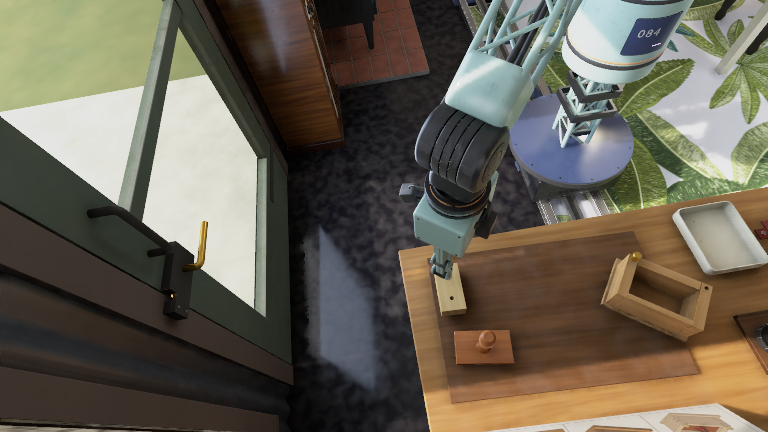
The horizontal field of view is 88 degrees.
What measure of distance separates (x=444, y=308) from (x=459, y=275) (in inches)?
3.07

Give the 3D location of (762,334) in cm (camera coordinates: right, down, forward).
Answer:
(71.4, 22.4, 75.6)

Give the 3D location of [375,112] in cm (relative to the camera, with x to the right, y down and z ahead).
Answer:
(-4.7, -57.1, 221.0)

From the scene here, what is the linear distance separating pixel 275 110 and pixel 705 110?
209.8 cm

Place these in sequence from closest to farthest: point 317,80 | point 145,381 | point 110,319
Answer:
point 110,319 → point 145,381 → point 317,80

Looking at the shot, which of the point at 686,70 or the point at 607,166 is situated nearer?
the point at 607,166

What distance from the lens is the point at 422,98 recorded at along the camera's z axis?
2.226 meters

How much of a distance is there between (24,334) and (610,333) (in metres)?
0.960

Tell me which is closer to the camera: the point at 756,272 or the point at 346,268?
the point at 756,272

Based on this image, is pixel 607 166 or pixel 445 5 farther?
pixel 445 5

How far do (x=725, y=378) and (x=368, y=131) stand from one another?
174.9cm

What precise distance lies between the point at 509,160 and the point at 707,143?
918 mm

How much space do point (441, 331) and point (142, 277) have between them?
593mm

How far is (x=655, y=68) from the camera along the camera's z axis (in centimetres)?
215.6

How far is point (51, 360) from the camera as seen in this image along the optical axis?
1.827 ft

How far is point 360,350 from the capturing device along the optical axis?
159.1 centimetres

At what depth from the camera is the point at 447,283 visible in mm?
833

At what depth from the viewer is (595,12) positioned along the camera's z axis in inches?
44.47

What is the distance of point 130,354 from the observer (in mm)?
736

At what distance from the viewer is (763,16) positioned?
1.804 m

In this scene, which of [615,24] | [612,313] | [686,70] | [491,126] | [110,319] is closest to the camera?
[491,126]

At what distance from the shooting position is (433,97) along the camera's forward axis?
222.2 cm

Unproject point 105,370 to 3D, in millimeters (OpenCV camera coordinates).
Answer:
(-451, 250, 649)
